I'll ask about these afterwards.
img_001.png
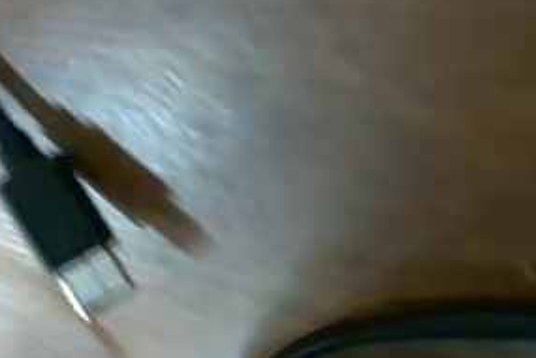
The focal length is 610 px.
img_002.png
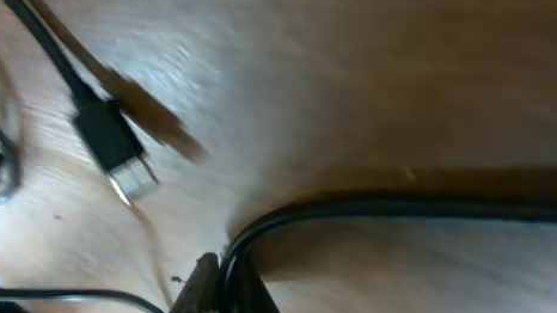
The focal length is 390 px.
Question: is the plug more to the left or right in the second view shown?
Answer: Left

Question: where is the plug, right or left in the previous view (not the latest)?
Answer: Left

